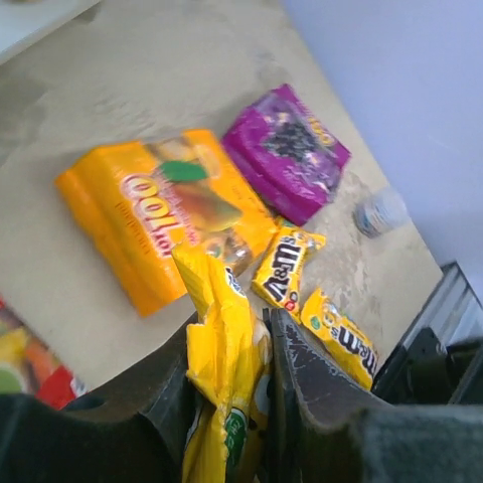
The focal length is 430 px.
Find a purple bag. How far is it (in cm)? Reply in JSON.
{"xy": [287, 155], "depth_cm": 50.3}
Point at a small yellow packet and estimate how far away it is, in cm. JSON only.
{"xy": [346, 342], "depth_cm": 47.8}
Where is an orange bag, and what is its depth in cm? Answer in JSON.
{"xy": [157, 195], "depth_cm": 33.2}
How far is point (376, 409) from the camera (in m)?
0.033
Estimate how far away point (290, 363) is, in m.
0.093
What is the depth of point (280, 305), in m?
0.436
